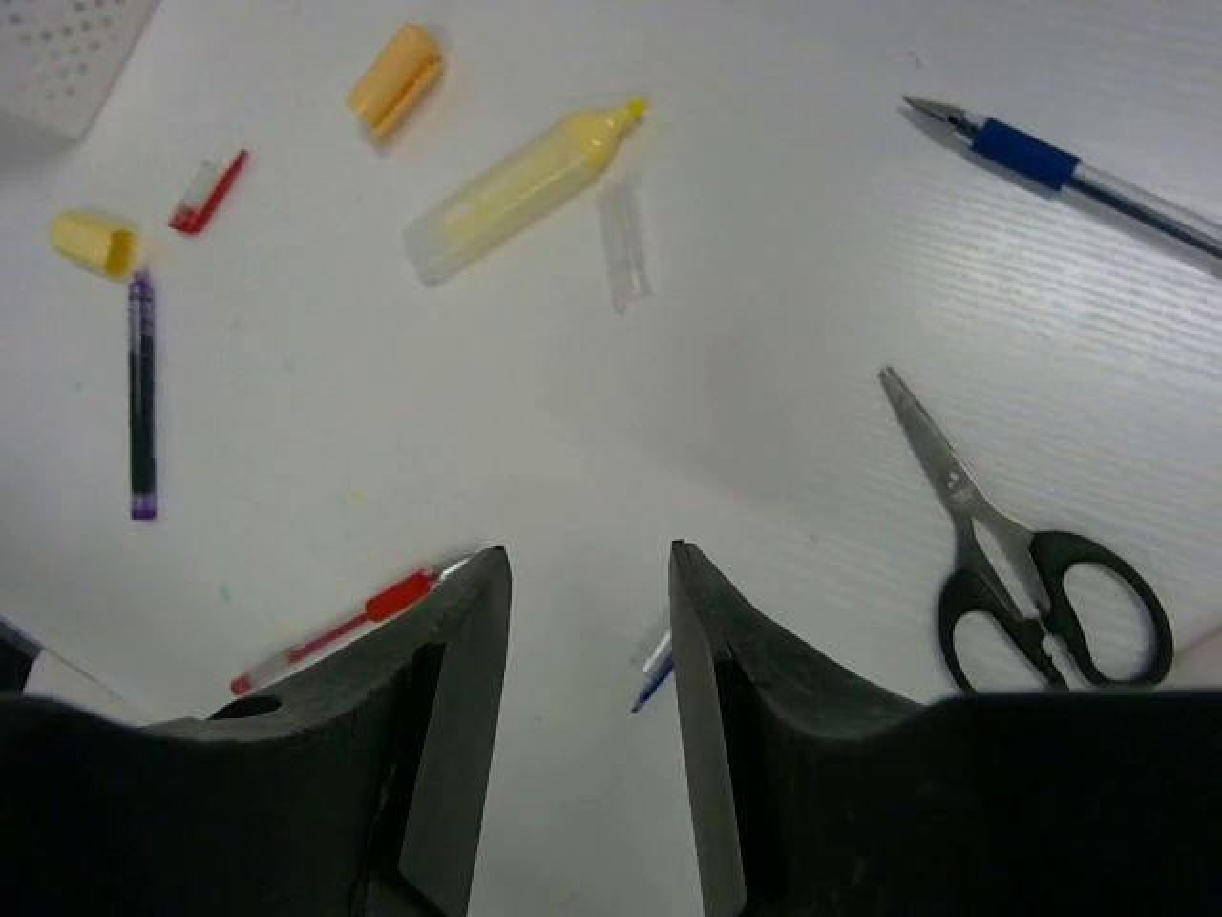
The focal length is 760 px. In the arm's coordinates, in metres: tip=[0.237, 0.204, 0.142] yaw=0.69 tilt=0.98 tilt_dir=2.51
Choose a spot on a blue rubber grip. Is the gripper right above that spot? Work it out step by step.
Blue rubber grip: at (1003, 144)
Where the gripper would land: (721, 540)
Error right in the image ≈ 0.090 m
Error up in the image ≈ 0.117 m
Image right, in the arm's axes = (cos(yaw), sin(yaw)) = (cos(0.69), sin(0.69)) = (0.771, 0.637)
Image up, in the arm's axes = (-sin(yaw), cos(yaw)) = (-0.637, 0.771)
Move = error right · image right + error up · image up = 0.090 · (0.771, 0.637) + 0.117 · (-0.637, 0.771) = (-0.005, 0.148) m
Target = tip + move = (0.237, 0.204) + (-0.005, 0.148) = (0.232, 0.352) m
Length of the move = √((-0.005)² + 0.148²) = 0.148 m
Lined up (within 0.02 m)? 0.148 ≥ 0.02, so no
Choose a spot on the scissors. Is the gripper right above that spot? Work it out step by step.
Scissors: at (1041, 554)
Where the gripper would land: (721, 540)
Error right in the image ≈ 0.096 m
Error up in the image ≈ -0.004 m
Image right, in the arm's axes = (cos(yaw), sin(yaw)) = (cos(0.69), sin(0.69)) = (0.771, 0.637)
Image up, in the arm's axes = (-sin(yaw), cos(yaw)) = (-0.637, 0.771)
Move = error right · image right + error up · image up = 0.096 · (0.771, 0.637) + (-0.004) · (-0.637, 0.771) = (0.077, 0.058) m
Target = tip + move = (0.237, 0.204) + (0.077, 0.058) = (0.314, 0.262) m
Length of the move = √(0.077² + 0.058²) = 0.096 m
Lined up (within 0.02 m)? 0.096 ≥ 0.02, so no
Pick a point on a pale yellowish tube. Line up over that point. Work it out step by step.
Pale yellowish tube: at (558, 163)
Where the gripper would land: (721, 540)
Error right in the image ≈ -0.052 m
Error up in the image ≈ 0.134 m
Image right, in the arm's axes = (cos(yaw), sin(yaw)) = (cos(0.69), sin(0.69)) = (0.771, 0.637)
Image up, in the arm's axes = (-sin(yaw), cos(yaw)) = (-0.637, 0.771)
Move = error right · image right + error up · image up = -0.052 · (0.771, 0.637) + 0.134 · (-0.637, 0.771) = (-0.125, 0.070) m
Target = tip + move = (0.237, 0.204) + (-0.125, 0.070) = (0.112, 0.274) m
Length of the move = √((-0.125)² + 0.070²) = 0.143 m
Already lined up (within 0.02 m)? 0.143 ≥ 0.02, so no
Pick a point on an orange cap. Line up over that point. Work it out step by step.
Orange cap: at (405, 67)
Where the gripper would land: (721, 540)
Error right in the image ≈ -0.110 m
Error up in the image ≈ 0.178 m
Image right, in the arm's axes = (cos(yaw), sin(yaw)) = (cos(0.69), sin(0.69)) = (0.771, 0.637)
Image up, in the arm's axes = (-sin(yaw), cos(yaw)) = (-0.637, 0.771)
Move = error right · image right + error up · image up = -0.110 · (0.771, 0.637) + 0.178 · (-0.637, 0.771) = (-0.198, 0.067) m
Target = tip + move = (0.237, 0.204) + (-0.198, 0.067) = (0.039, 0.271) m
Length of the move = √((-0.198)² + 0.067²) = 0.209 m
Already lined up (within 0.02 m)? 0.209 ≥ 0.02, so no
